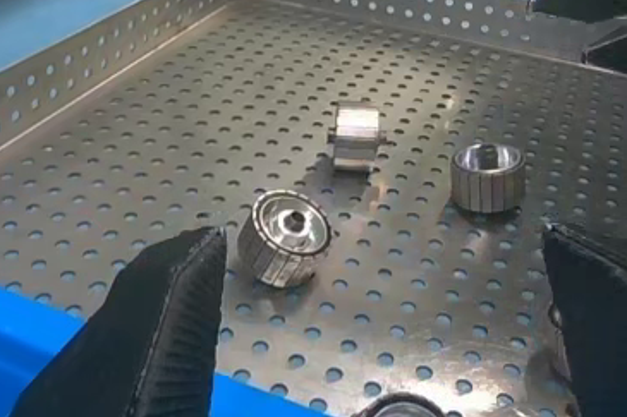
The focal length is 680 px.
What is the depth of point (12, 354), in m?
0.178
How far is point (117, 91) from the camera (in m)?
0.408
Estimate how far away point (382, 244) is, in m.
0.303
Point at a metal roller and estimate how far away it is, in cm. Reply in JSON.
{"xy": [286, 230], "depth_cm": 27.1}
